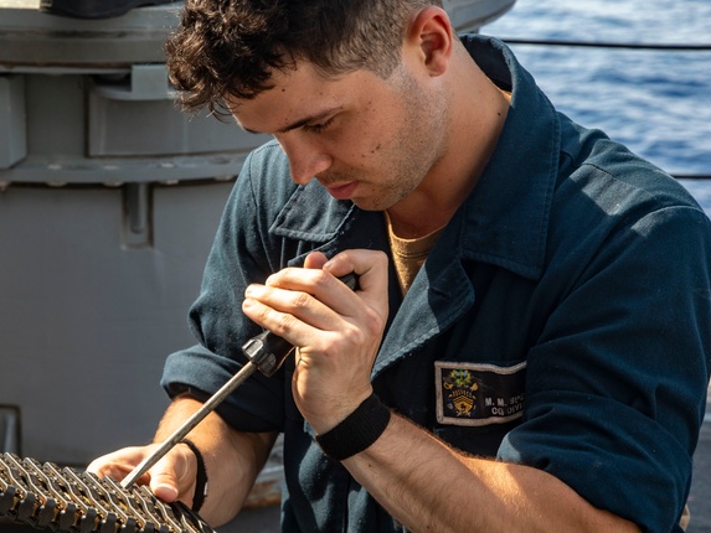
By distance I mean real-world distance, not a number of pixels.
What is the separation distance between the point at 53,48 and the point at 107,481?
118 cm

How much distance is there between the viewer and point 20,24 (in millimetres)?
2752

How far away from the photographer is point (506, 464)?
5.50 feet

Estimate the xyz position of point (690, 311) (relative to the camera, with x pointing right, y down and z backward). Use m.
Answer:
(0.38, 0.05, -1.70)

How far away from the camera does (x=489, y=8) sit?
3.28 meters

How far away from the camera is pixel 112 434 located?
3.14 m

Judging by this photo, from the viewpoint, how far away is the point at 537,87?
200cm

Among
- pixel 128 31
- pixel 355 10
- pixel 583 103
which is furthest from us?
pixel 583 103

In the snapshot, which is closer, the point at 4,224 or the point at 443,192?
the point at 443,192

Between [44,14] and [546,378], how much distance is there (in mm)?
1458

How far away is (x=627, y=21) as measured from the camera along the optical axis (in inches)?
571

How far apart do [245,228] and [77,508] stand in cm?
55

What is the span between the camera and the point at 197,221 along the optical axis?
3.07m

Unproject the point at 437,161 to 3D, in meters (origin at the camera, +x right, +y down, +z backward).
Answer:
(0.11, -0.14, -1.89)

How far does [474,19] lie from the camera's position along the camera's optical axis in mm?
3233

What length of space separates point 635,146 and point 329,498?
9728 mm

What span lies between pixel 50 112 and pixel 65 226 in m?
0.24

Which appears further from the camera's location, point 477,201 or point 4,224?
point 4,224

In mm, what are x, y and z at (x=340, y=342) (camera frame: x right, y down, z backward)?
(-16, 83, -1586)

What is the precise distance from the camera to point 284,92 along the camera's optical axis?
5.63 ft

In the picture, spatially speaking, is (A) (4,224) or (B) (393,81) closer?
(B) (393,81)

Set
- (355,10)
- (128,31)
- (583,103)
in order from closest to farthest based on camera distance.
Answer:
1. (355,10)
2. (128,31)
3. (583,103)

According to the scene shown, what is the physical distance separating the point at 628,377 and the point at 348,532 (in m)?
0.48
